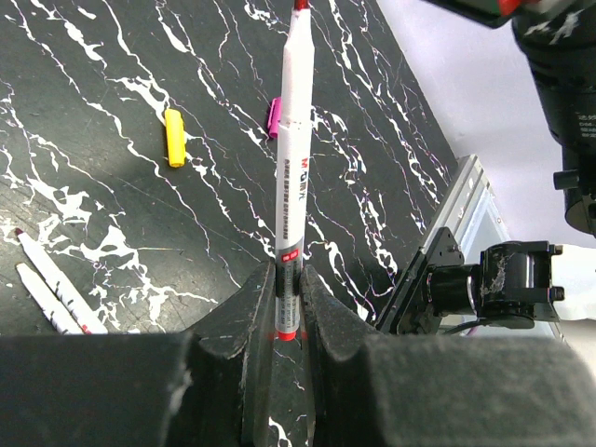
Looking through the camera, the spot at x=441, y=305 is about 448 mm away.
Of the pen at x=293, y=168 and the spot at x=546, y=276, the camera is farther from the spot at x=546, y=276.
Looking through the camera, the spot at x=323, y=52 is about 418 mm away.
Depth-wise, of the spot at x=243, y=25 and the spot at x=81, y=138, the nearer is the spot at x=81, y=138.
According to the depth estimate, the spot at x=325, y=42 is 423 mm from the camera.
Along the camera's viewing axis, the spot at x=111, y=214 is 243 mm out.
